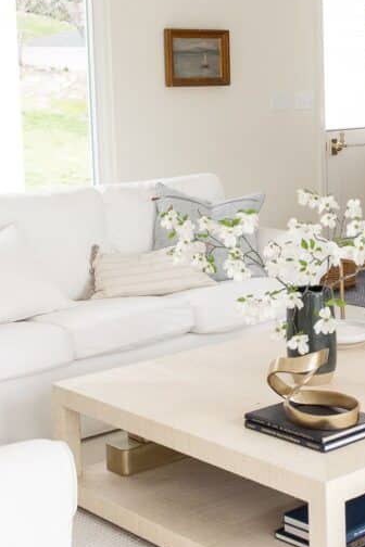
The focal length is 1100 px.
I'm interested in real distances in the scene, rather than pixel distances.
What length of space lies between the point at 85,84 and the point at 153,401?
3.05 metres

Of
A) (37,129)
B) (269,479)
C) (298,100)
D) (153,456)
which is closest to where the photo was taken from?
(269,479)

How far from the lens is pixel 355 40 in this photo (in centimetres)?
735

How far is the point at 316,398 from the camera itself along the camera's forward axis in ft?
9.91

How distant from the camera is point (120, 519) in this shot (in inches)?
132

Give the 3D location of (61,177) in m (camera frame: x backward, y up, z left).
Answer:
(-5.96, 0.52, 0.65)

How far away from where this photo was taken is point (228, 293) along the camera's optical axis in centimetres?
465

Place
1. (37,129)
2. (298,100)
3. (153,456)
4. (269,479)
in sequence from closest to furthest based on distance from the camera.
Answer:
(269,479) < (153,456) < (37,129) < (298,100)

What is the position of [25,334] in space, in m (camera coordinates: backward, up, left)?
(-4.03, -0.22, 0.56)

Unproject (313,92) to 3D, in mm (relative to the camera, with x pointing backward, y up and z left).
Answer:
(-7001, 1163, -841)

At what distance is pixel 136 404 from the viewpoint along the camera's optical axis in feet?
10.8

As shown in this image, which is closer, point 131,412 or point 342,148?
point 131,412

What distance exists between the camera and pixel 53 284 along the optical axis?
4523 mm

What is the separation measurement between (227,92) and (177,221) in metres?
3.59

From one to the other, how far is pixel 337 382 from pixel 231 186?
3359mm

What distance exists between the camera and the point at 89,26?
595 centimetres

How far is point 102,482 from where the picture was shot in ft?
11.7

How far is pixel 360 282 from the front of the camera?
697 centimetres

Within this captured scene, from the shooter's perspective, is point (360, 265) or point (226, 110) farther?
point (226, 110)

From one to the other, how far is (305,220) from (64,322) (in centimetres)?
310

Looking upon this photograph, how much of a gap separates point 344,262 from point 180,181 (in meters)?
1.54

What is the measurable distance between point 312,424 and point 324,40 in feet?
15.3
